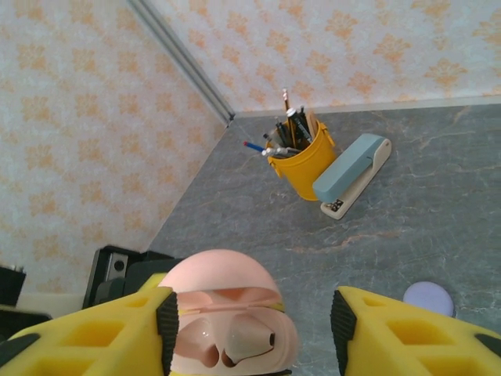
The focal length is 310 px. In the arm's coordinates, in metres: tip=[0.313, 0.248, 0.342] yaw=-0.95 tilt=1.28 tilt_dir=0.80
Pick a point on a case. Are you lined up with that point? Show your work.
Case: at (223, 286)
Where the gripper would land if it went straight down: (278, 317)
Error right in the picture ≈ -0.011 m
Error up in the picture ≈ 0.007 m
Picture right, in the arm's axes = (cos(yaw), sin(yaw)) = (cos(-0.95), sin(-0.95)) = (0.582, -0.813)
Picture up, in the arm's axes = (-sin(yaw), cos(yaw)) = (0.813, 0.582)
Move = error right × picture right + error up × picture up = -0.011 × (0.582, -0.813) + 0.007 × (0.813, 0.582) = (-0.001, 0.013) m
New position = tip + move = (0.313, 0.248) + (-0.001, 0.013) = (0.312, 0.261) m
Distance to move = √((-0.001)² + 0.013²) = 0.013 m
Lined up (within 0.02 m)? 0.013 < 0.02, so yes
